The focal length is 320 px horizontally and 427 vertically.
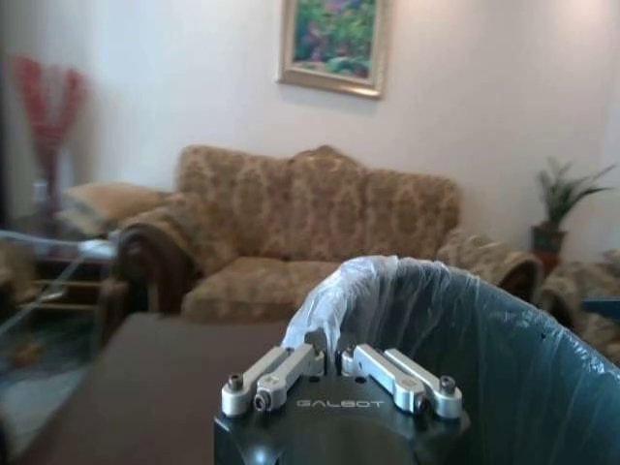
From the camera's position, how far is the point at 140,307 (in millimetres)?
1571

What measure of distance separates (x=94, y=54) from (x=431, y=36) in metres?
2.492

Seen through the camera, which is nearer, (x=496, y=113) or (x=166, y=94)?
(x=166, y=94)

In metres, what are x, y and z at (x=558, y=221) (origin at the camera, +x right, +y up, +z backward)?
(2.063, 0.075, -2.613)

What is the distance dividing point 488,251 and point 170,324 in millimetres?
1788

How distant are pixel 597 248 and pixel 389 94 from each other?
2298mm

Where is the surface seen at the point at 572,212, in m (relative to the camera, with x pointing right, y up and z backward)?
(2.421, 0.143, -2.905)

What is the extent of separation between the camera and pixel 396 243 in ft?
7.426

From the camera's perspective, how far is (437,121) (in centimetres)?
261.1

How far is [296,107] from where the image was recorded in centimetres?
242.8

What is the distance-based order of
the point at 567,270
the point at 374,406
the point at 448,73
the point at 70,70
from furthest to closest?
the point at 448,73
the point at 70,70
the point at 567,270
the point at 374,406

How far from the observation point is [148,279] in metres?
1.513

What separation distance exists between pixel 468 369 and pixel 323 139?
7.547 feet

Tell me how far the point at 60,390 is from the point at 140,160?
1236 mm

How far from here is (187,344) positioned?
97.2cm

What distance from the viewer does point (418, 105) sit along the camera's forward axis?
2.572 m

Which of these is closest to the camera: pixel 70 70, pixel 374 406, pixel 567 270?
pixel 374 406

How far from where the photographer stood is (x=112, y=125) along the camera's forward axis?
223.1 cm

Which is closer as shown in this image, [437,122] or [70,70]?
[70,70]

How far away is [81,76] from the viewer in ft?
7.107

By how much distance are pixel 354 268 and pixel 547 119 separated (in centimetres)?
334.4

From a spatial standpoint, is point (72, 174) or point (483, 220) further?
point (483, 220)

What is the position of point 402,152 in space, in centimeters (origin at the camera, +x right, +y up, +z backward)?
(74.3, 50.1, -259.7)
